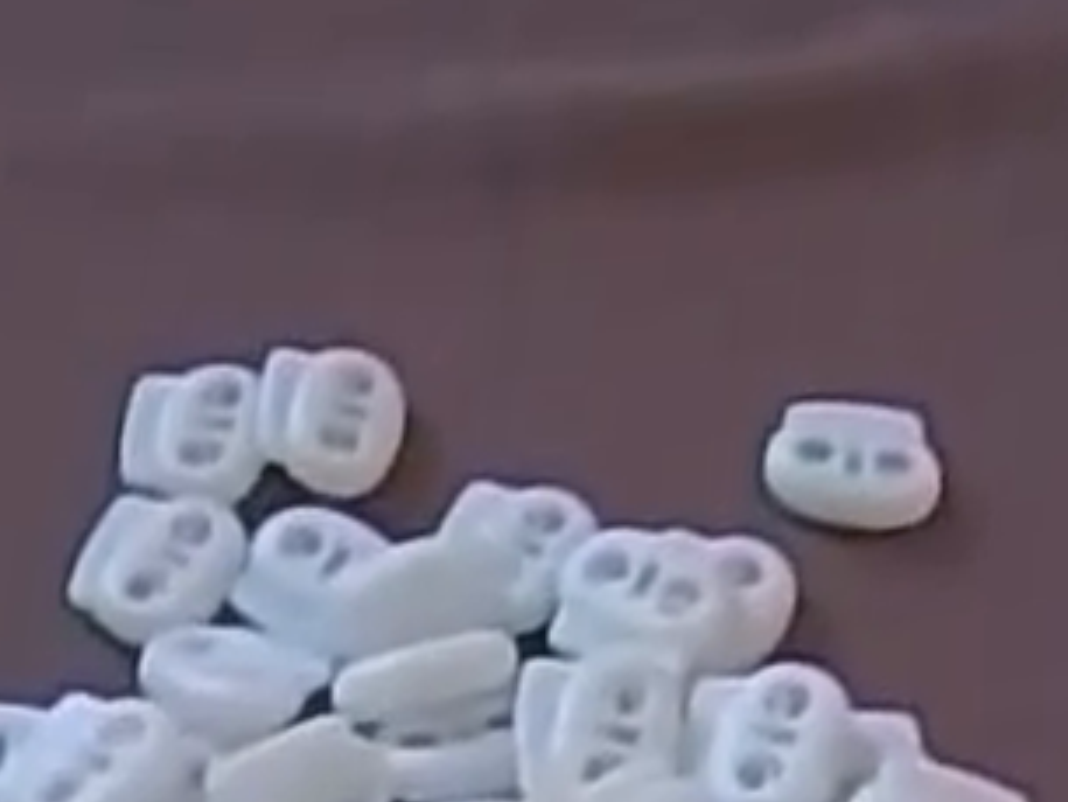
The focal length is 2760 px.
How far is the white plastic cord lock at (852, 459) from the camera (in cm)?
36.3
